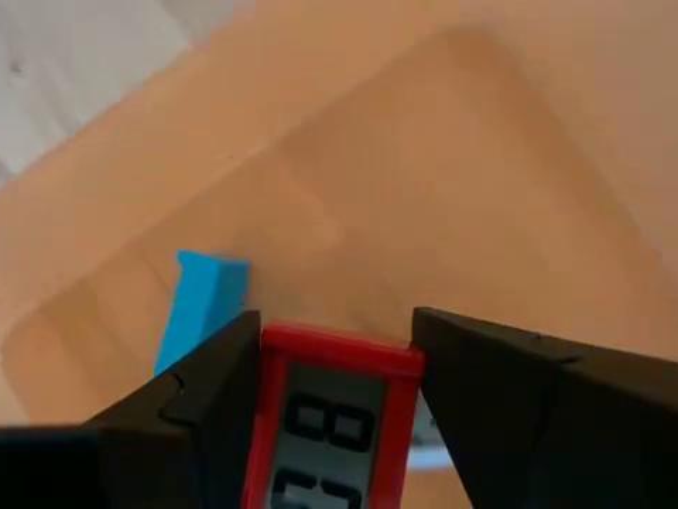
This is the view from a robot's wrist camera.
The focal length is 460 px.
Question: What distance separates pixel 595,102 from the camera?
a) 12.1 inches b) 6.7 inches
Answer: b

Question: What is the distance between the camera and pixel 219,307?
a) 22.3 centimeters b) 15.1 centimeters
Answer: b

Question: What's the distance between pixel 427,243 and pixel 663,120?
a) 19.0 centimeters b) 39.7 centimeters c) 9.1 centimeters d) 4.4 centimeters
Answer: c

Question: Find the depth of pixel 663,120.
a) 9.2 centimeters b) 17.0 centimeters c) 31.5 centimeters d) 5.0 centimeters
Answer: b

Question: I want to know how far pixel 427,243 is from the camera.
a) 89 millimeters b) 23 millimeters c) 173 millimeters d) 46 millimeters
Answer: c

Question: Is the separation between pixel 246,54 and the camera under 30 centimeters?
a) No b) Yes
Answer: b

